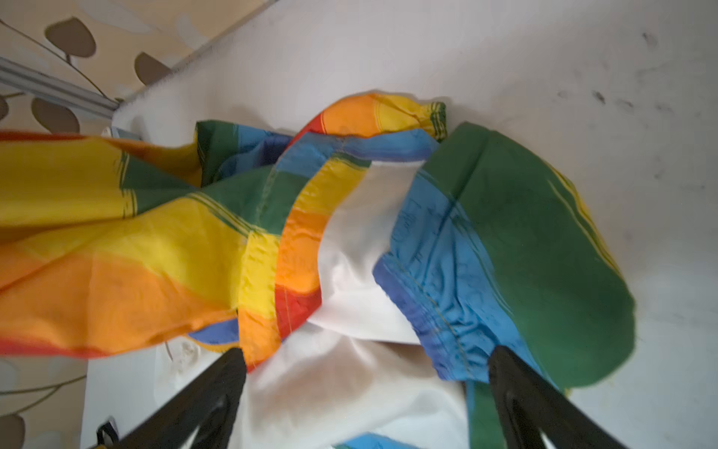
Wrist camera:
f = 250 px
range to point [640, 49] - 6.0 inches
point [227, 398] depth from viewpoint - 3.3 inches
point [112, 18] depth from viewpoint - 14.8 inches
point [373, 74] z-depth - 9.4 inches
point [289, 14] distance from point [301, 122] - 5.4 inches
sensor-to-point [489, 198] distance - 5.2 inches
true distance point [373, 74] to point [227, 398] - 9.8 inches
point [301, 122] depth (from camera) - 10.9 inches
